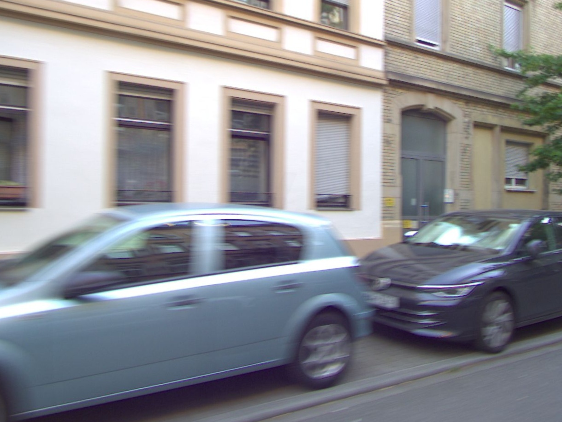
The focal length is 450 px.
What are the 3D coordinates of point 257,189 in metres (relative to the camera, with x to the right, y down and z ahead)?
(-0.54, -0.46, 9.91)

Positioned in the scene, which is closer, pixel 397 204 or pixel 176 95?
pixel 176 95

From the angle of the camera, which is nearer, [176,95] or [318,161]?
[176,95]

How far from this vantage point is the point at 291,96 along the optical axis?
9.43m

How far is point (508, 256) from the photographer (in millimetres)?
5276

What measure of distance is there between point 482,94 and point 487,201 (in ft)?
9.63

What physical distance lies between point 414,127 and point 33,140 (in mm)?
8989

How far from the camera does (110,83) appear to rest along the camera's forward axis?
745cm

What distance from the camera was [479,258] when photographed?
5.13 metres

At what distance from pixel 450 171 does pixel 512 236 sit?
7281 mm

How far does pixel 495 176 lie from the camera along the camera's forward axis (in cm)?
1357

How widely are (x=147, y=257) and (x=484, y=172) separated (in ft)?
38.9

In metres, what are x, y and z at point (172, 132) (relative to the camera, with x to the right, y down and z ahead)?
(-1.97, -1.35, 8.07)

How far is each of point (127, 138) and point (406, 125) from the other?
22.9 feet

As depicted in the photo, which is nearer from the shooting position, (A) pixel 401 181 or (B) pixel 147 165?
(B) pixel 147 165

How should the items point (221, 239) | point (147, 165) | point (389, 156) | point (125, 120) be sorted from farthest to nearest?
1. point (389, 156)
2. point (147, 165)
3. point (125, 120)
4. point (221, 239)

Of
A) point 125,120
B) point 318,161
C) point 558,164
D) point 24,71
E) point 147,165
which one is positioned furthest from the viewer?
point 558,164

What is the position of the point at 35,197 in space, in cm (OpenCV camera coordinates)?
(-381, -19, 682)

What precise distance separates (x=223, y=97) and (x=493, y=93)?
8495 mm

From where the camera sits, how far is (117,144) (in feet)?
26.9

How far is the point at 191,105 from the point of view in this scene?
820 centimetres

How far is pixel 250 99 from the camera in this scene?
8.90 meters

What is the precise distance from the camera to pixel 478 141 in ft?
43.7
